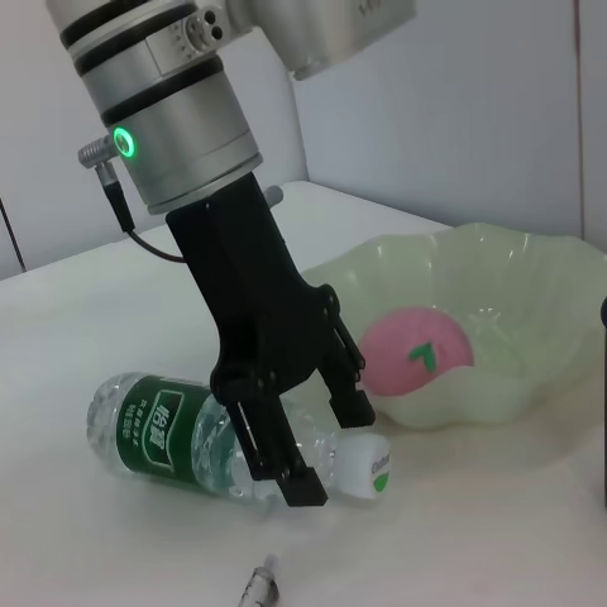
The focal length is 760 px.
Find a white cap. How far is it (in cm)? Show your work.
Position in the image: (361, 454)
Endpoints: (362, 434), (362, 498)
Apparent size = 498 - 434 = 64 px
Physical size ≈ 3.1 cm
Distance = focal length · physical size / apparent size = 760 · 3.1 / 64 = 36.8 cm
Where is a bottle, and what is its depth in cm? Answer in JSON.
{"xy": [158, 426], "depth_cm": 42.5}
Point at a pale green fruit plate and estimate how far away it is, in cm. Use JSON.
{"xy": [524, 294], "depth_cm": 52.8}
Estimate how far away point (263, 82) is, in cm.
91.3
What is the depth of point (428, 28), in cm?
67.8
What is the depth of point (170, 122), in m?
0.308
